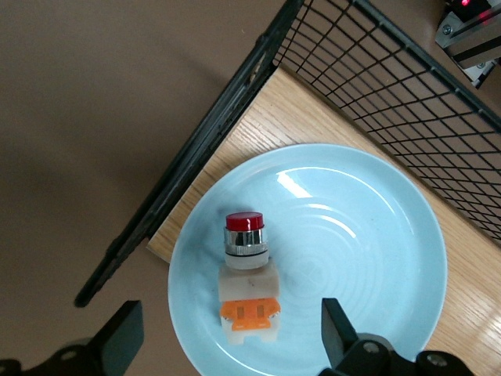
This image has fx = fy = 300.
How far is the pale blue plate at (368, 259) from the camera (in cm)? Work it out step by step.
Actual span ≈ 18.0 cm
Edge pixels: (171, 260), (446, 260)
Span in the image = 446 - 171 = 275 px
Depth = focal length × actual span / span in the image = 300 × 18.0 / 275 = 19.6 cm
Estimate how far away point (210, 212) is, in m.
0.193
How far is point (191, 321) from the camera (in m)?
0.199
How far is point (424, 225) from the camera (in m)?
0.201
